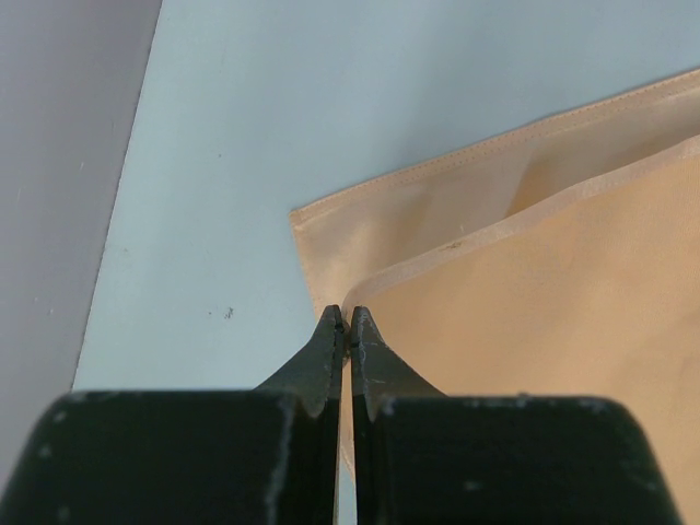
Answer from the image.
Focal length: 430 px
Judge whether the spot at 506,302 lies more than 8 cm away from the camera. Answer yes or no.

Yes.

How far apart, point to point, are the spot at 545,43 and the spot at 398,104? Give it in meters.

0.068 m.

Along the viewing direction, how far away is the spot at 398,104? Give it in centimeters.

20.8 cm.

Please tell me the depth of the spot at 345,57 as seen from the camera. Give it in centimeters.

21.3 cm.

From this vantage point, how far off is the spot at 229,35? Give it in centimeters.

23.2 cm.

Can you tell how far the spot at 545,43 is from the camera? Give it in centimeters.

18.4 cm.

